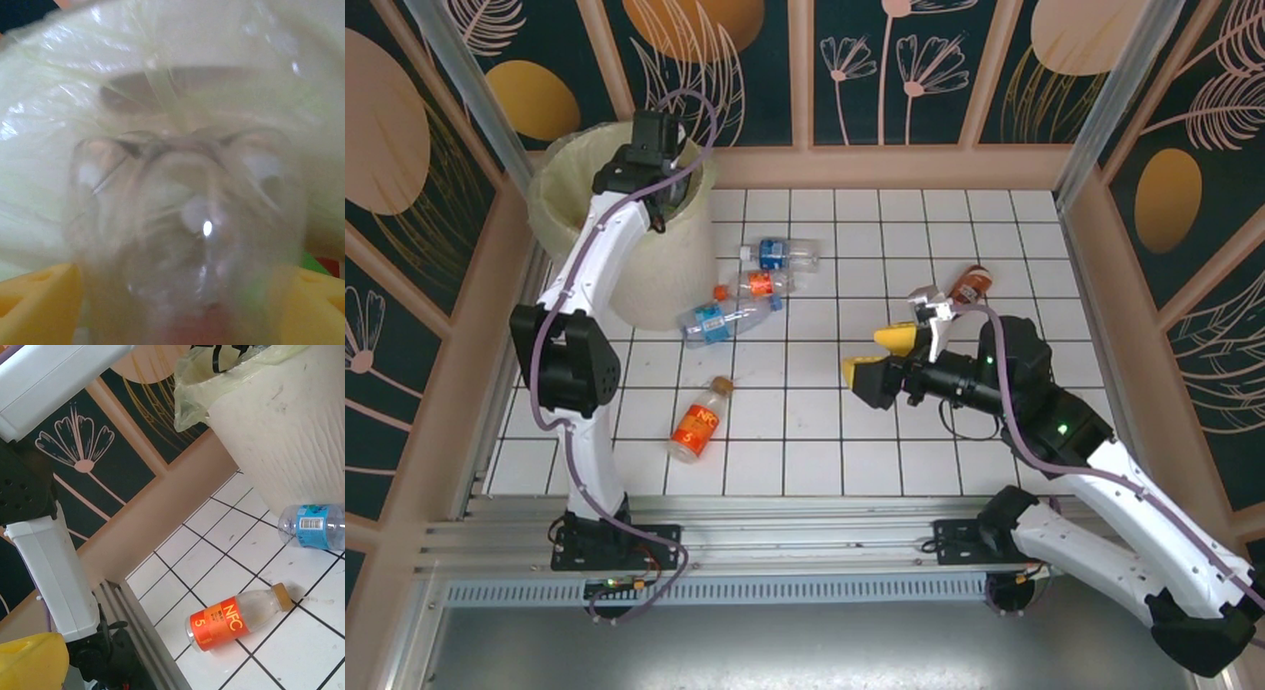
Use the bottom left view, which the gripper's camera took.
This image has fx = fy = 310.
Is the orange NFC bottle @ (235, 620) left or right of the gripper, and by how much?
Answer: 3.6cm to the right.
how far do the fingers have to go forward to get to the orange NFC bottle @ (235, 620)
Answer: 26.2cm.
